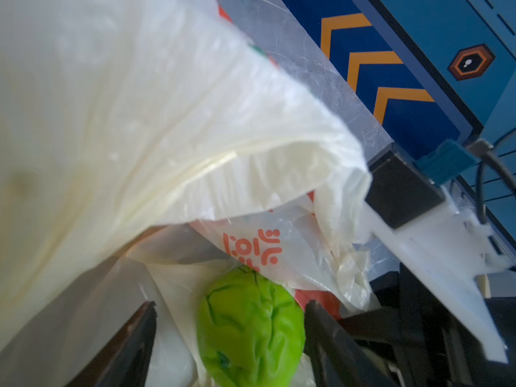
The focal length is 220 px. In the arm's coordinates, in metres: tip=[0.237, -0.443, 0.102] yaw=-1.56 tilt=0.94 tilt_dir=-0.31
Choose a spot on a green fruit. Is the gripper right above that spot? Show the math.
Green fruit: at (250, 333)
Going straight down, the gripper lands at: (200, 308)
Error right in the picture ≈ 0.022 m
Error up in the picture ≈ -0.011 m
Picture right, in the arm's axes = (cos(yaw), sin(yaw)) = (cos(-1.56), sin(-1.56)) = (0.011, -1.000)
Picture up, in the arm's axes = (-sin(yaw), cos(yaw)) = (1.000, 0.011)
Move = error right · picture right + error up · picture up = 0.022 · (0.011, -1.000) + (-0.011) · (1.000, 0.011) = (-0.011, -0.022) m
Target = tip + move = (0.237, -0.443) + (-0.011, -0.022) = (0.226, -0.465) m
Length of the move = √((-0.011)² + (-0.022)²) = 0.025 m
Lined up (within 0.02 m)? 0.025 ≥ 0.02, so no
